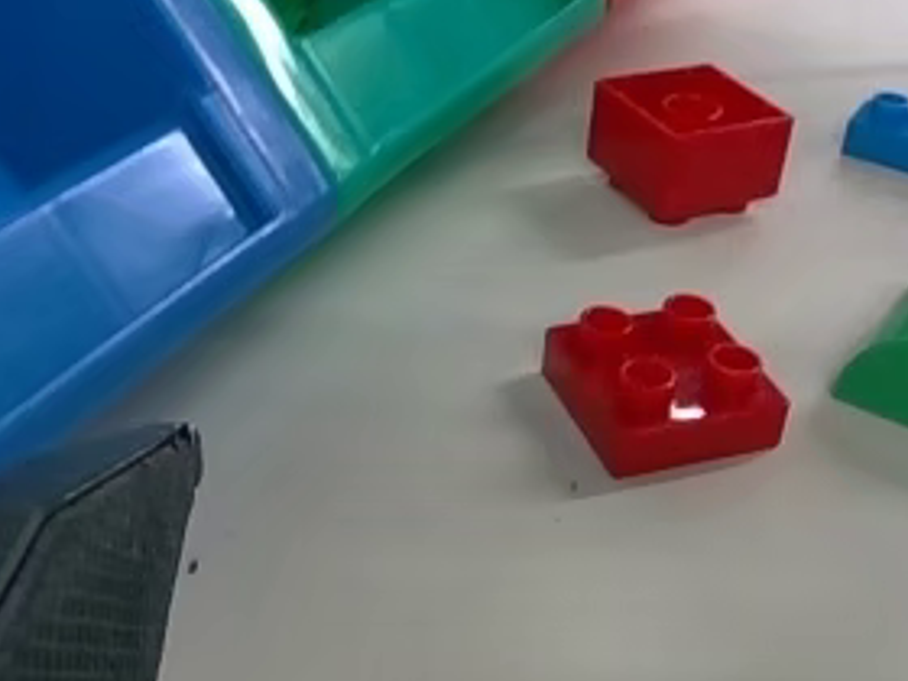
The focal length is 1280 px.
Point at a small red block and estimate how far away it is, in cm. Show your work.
Position in the image: (685, 141)
Edge pixels: (592, 158), (788, 129)
Apparent size = sqrt((788 - 592)^2 + (158 - 129)^2) = 198 px
Physical size: about 4.3 cm
Depth = focal length * physical size / apparent size = 1280 * 4.3 / 198 = 27.8 cm
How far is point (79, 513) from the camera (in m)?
0.078
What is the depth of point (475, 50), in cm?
25.0
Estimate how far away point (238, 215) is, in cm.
18.9
